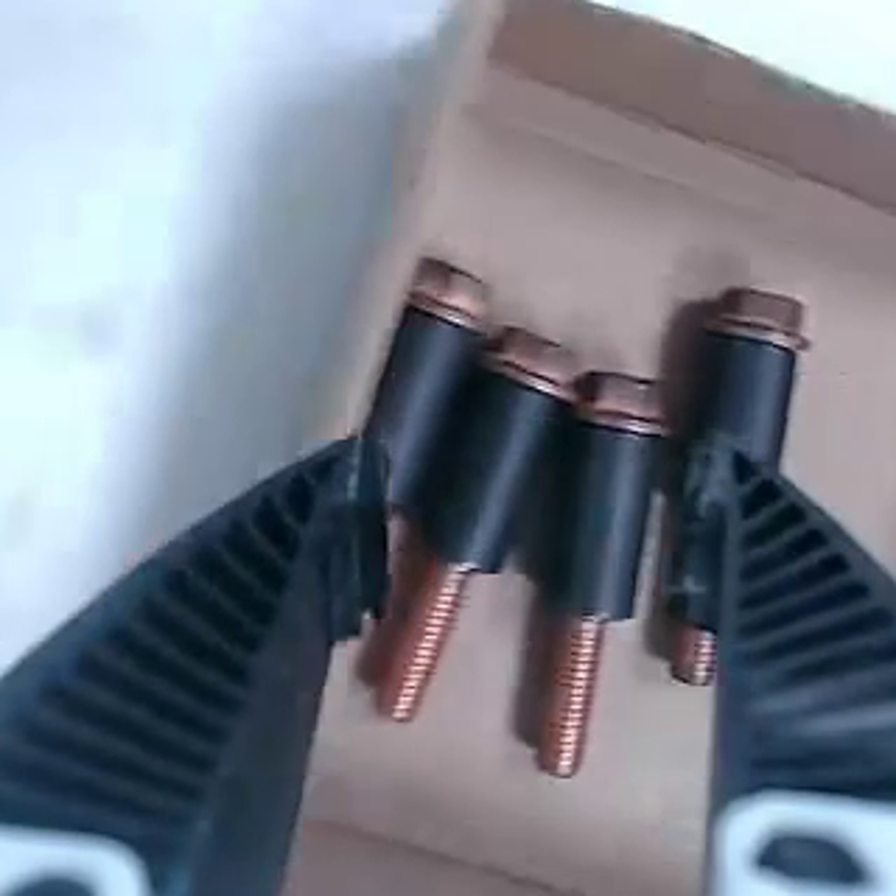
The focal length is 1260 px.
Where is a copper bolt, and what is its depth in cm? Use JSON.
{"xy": [432, 603], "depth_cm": 23.7}
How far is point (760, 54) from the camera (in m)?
0.26
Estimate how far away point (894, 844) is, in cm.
7.6
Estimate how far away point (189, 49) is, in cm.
24.4
